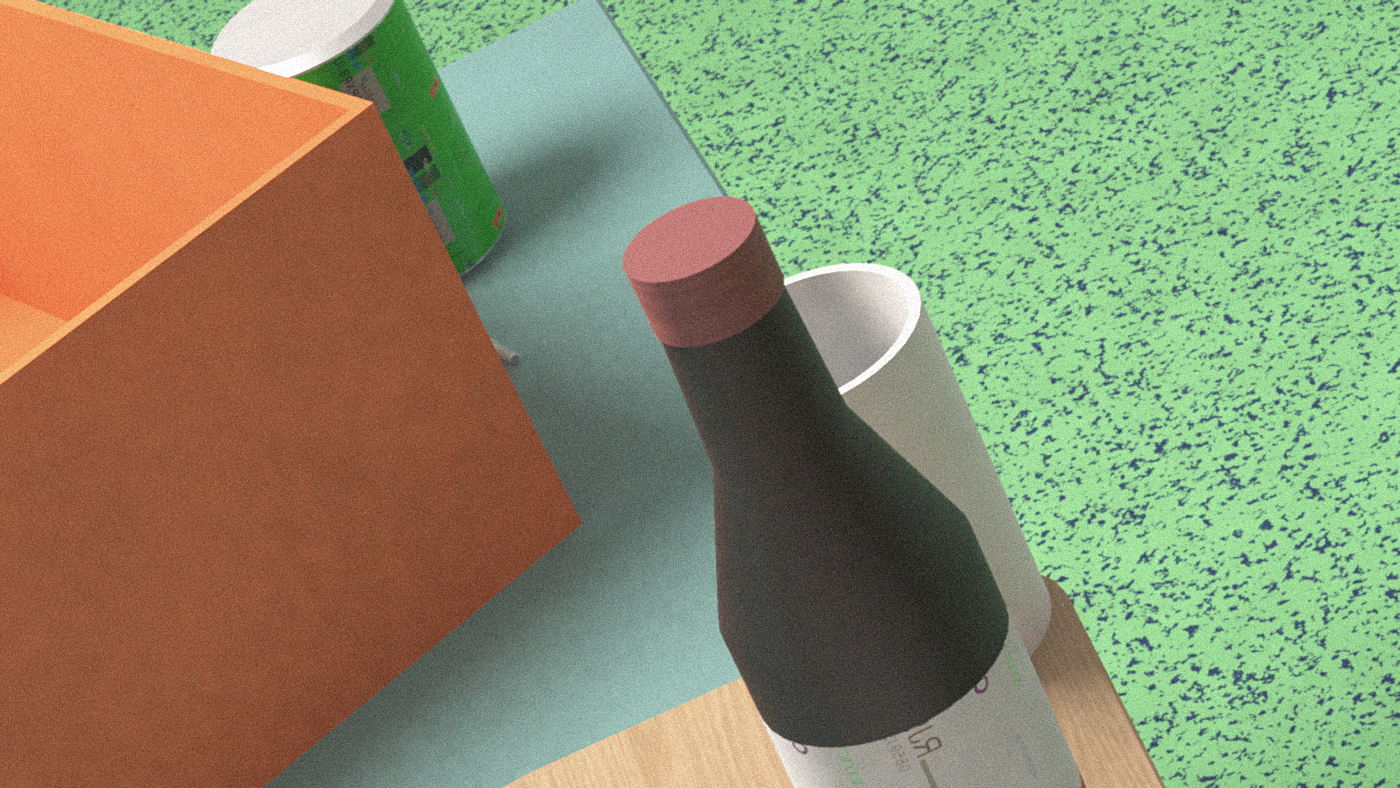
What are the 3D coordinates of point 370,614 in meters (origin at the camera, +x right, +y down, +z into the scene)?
(-0.105, 0.070, 1.407)

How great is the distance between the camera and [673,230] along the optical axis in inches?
36.44

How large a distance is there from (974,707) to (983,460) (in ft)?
0.629

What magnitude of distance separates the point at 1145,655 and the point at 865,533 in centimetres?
140.9

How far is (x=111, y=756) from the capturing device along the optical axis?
1.359 metres

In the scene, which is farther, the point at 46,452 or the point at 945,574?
the point at 46,452

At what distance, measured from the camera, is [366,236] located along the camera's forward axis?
1.375 meters

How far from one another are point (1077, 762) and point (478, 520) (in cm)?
35.7

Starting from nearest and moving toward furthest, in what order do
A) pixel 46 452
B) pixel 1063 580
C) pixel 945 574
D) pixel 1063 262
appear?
pixel 945 574 → pixel 46 452 → pixel 1063 580 → pixel 1063 262

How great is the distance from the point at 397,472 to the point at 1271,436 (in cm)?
112.5

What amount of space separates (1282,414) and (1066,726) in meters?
1.356

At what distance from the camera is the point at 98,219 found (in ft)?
5.269

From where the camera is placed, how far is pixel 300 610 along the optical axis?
4.560 ft

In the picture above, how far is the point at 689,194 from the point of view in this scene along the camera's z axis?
1.605 m

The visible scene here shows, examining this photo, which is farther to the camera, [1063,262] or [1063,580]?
[1063,262]

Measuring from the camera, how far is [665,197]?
63.39 inches

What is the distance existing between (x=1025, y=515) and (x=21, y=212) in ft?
3.057

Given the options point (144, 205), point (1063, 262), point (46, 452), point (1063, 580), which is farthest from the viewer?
point (1063, 262)

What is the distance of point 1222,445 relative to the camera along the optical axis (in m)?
2.459

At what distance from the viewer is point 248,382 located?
1.360m

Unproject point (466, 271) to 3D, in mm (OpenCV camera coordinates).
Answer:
(-86, -45, 1612)

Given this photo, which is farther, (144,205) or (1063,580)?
(1063,580)

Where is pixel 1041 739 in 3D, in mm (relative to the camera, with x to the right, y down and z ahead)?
(76, 77, 976)
